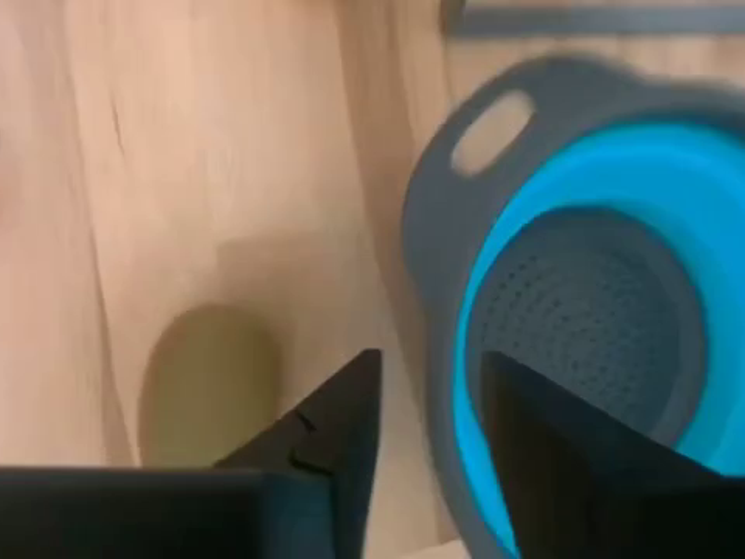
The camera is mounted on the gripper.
lateral correction for the fruit at pixel 211,385:
left
up/down move to align with the fruit at pixel 211,385 (tool frame) (millimeters; count up as positive):
-37
jaw tips to the fruit at pixel 211,385 forward along the tool axis (millimeters):
53
